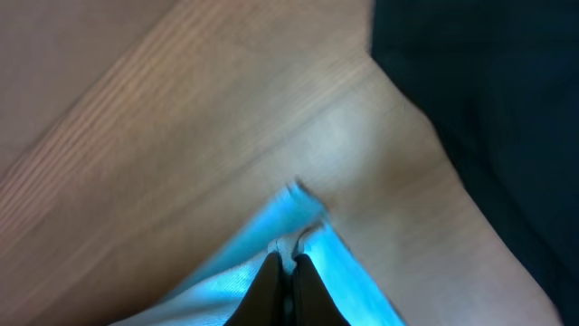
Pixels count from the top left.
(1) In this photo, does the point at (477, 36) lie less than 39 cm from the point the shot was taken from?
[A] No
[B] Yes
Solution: [B] Yes
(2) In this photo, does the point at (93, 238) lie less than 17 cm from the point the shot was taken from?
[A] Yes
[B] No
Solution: [B] No
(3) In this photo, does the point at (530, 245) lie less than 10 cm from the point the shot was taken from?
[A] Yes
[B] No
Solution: [B] No
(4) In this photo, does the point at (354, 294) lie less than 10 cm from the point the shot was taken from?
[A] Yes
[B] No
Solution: [B] No
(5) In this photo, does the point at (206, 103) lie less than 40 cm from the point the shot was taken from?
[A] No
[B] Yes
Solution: [B] Yes
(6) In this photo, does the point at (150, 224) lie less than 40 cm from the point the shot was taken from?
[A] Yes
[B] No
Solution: [A] Yes
